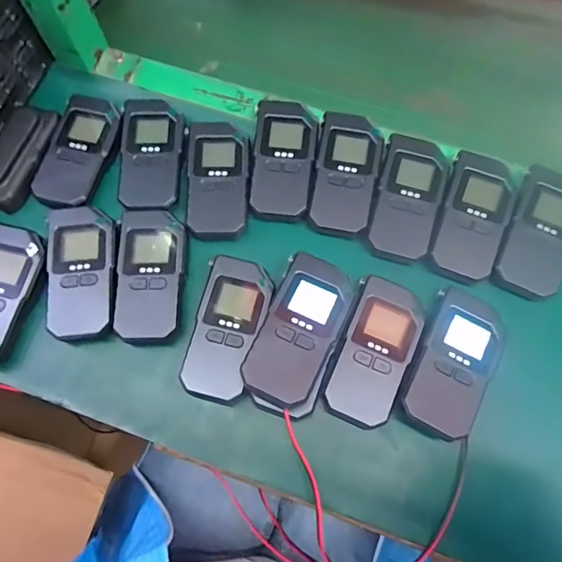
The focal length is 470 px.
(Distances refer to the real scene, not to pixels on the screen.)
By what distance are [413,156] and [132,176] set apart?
257 mm

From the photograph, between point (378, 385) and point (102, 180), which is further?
point (102, 180)

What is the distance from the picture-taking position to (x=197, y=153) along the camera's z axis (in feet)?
1.437

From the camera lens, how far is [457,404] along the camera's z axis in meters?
0.355

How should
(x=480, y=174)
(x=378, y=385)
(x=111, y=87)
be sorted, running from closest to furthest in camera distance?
(x=378, y=385) < (x=480, y=174) < (x=111, y=87)

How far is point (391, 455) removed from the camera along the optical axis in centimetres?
37.0

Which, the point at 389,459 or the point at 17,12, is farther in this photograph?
the point at 17,12

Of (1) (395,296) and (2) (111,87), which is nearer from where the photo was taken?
(1) (395,296)

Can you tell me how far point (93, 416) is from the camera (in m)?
0.381

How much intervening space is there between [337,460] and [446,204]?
23.7cm

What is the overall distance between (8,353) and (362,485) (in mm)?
310

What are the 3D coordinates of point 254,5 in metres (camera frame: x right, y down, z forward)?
(-0.038, -0.403, 0.688)

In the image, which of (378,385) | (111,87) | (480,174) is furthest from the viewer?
(111,87)

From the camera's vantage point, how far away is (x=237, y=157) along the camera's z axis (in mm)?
434

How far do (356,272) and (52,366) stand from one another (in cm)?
26.6

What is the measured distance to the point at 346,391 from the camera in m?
0.366

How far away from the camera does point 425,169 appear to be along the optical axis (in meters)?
0.427

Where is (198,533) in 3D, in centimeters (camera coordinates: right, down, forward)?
(-8.3, 25.3, 47.3)

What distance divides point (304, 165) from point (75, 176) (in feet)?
0.684

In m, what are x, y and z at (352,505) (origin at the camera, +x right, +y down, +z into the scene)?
(0.055, 0.172, 0.362)

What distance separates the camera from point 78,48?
1.494 feet

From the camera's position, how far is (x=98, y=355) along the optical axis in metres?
0.394

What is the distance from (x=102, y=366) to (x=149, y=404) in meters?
0.051
